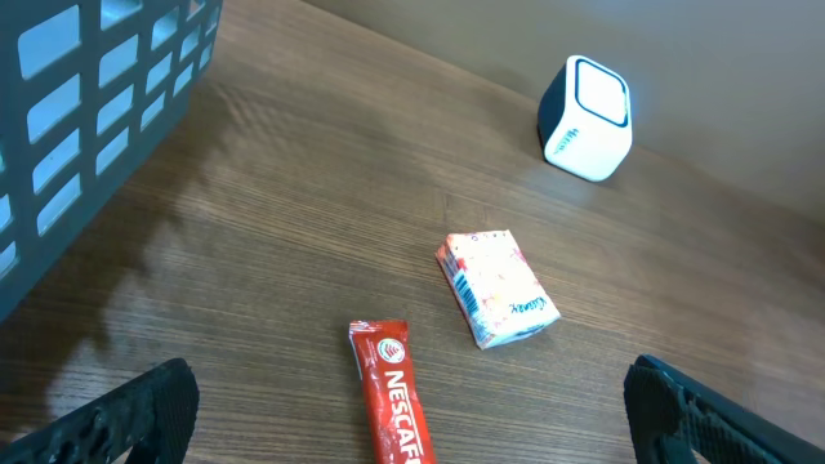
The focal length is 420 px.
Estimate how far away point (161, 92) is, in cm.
20.7
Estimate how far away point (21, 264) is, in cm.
14.8
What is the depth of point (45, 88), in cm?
11.8
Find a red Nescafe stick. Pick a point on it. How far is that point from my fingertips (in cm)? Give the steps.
Where the fingertips would meet: at (409, 380), depth ≈ 9.5 cm
Red Nescafe stick: at (402, 444), depth ≈ 18.8 cm
Ahead = object depth − fingertip depth = 18.8 − 9.5 = 9.3 cm
Right of the fingertips ≈ -0.4 cm
Down from the fingertips ≈ 6.2 cm
Straight-line distance = √(ahead² + right² + down²) = √(9.3² + (-0.4)² + 6.2²) = 11.2 cm
